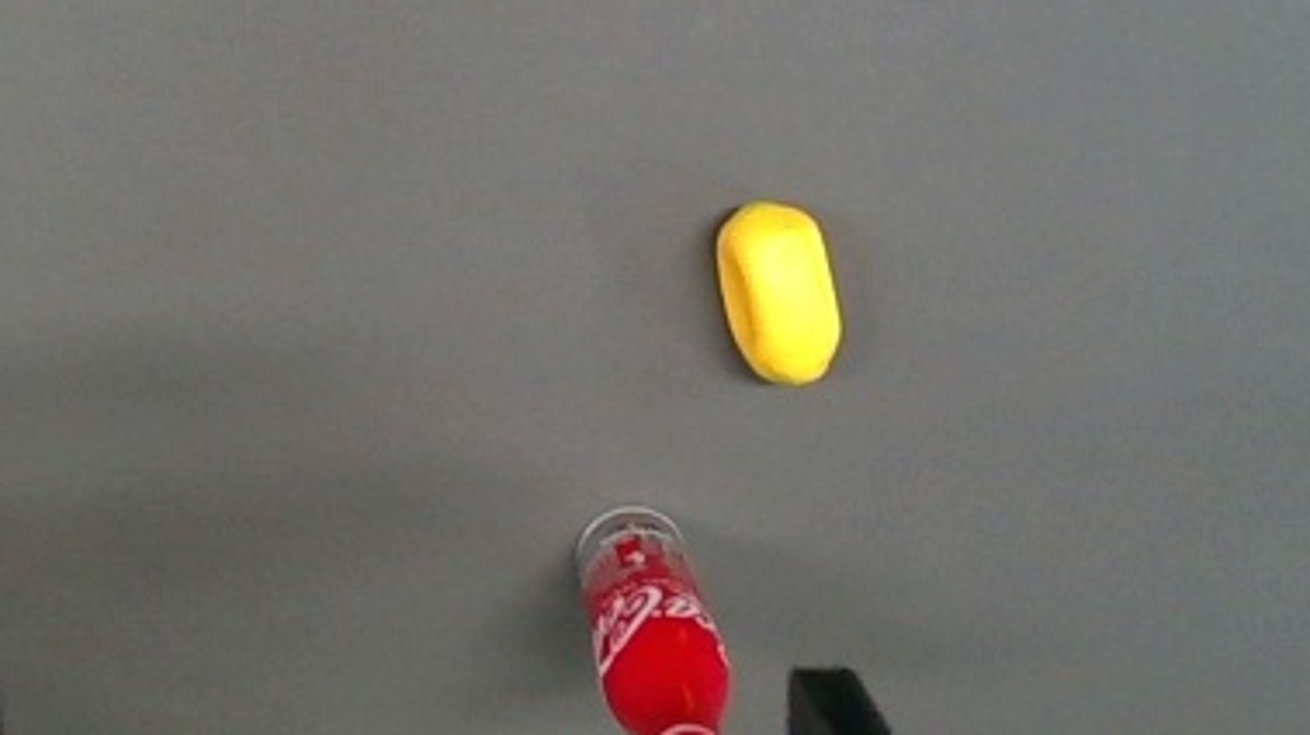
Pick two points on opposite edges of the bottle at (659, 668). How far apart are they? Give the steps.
Real size ≈ 5.0 cm
Edges: (600, 683), (724, 652)
Apparent size = √((724 - 600)² + (683 - 652)²) = 128 px
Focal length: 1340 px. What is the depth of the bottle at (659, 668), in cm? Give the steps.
Distance = focal length · real size / apparent size = 1340 · 5.0 / 128 = 52.3 cm
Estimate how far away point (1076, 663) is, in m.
0.655
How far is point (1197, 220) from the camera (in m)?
0.611
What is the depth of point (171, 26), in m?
0.582
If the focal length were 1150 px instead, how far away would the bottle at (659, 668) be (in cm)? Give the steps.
Distance = focal length · real size / apparent size = 1150 · 5.0 / 128 = 44.9 cm
